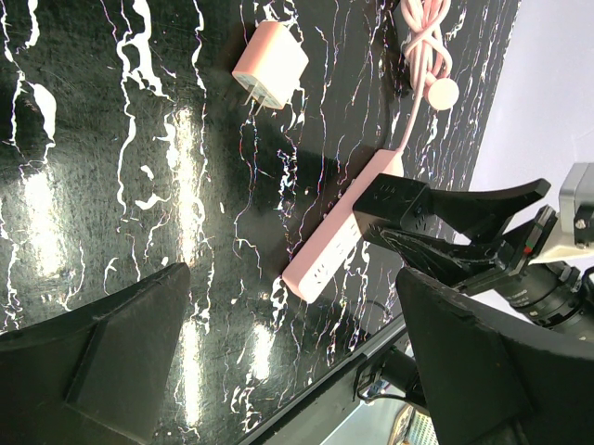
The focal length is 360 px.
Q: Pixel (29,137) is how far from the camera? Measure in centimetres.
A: Pixel (29,137) sits about 18.0 cm away.
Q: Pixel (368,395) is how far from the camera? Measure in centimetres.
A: Pixel (368,395) sits about 69.2 cm away.
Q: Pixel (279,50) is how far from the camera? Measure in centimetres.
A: Pixel (279,50) sits about 24.5 cm away.
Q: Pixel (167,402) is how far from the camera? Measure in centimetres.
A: Pixel (167,402) sits about 31.2 cm away.
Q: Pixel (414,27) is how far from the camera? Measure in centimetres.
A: Pixel (414,27) sits about 38.3 cm away.
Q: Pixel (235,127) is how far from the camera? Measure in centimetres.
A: Pixel (235,127) sits about 27.2 cm away.
